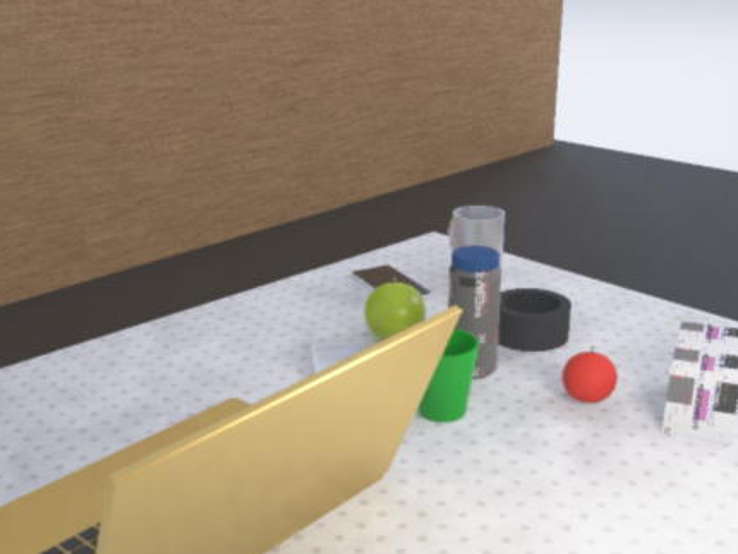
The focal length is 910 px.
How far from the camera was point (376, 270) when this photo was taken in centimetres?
143.8

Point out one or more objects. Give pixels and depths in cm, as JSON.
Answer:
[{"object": "laptop", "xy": [199, 496], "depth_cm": 62.7}, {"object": "jar", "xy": [477, 301], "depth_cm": 105.3}, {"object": "box", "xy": [706, 381], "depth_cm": 93.3}]

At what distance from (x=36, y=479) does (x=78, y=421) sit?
11.9 cm

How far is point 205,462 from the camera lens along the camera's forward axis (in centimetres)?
60.1

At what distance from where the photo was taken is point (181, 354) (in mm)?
1179

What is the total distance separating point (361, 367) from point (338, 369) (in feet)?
0.095

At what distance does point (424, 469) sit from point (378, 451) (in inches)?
3.56

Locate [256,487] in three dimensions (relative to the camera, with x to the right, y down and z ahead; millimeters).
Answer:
(-86, 162, 688)

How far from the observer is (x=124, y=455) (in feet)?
3.028

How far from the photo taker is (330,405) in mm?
695

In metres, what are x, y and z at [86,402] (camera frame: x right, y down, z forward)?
(-0.332, 0.148, 1.059)

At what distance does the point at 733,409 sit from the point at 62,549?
2.196ft

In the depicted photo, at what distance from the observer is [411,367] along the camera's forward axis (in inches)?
30.30

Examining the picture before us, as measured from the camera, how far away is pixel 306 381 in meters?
0.650

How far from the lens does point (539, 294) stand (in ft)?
4.031
